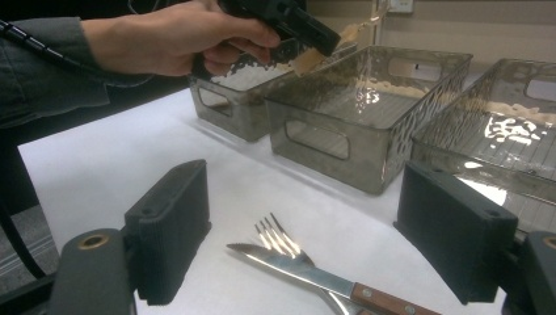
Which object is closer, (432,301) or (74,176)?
(432,301)

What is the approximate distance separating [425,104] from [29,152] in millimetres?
557

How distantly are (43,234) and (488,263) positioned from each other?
156.3cm

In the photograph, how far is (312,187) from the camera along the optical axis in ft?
1.01

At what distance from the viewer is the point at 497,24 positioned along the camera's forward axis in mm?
1170

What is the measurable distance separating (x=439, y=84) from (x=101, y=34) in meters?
0.34

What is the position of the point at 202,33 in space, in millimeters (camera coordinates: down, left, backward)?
(-110, 65, -250)

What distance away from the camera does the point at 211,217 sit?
0.28 m

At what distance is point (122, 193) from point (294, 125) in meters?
0.23

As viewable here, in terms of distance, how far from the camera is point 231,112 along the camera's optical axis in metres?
0.39

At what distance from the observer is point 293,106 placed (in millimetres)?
300

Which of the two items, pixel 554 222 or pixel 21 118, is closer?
pixel 554 222

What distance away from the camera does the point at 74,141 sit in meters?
0.46

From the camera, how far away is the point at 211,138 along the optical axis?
0.42m

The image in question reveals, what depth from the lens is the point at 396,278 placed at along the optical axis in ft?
0.69

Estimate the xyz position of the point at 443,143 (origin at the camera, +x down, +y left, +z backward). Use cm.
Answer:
(-1.5, -17.3, -29.4)

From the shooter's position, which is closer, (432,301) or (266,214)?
(432,301)
